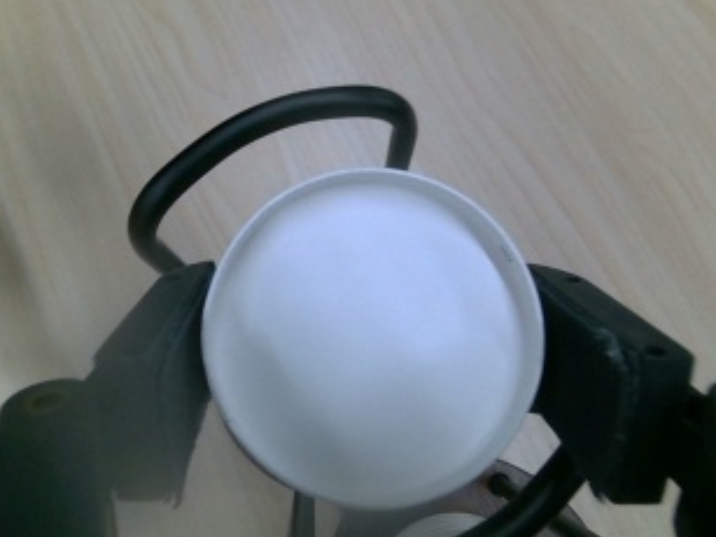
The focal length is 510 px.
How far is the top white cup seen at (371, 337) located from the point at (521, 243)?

17.3 cm

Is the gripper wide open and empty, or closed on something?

The gripper is closed on a round object held between its two fingers.

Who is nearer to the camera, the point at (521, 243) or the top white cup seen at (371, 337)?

the top white cup seen at (371, 337)

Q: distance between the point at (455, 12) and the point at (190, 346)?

24.2 cm

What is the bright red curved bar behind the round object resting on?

The curved bar behind the round object is black, not red, and it appears to be over a light wood-grain surface.

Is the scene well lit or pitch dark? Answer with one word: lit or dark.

Lit

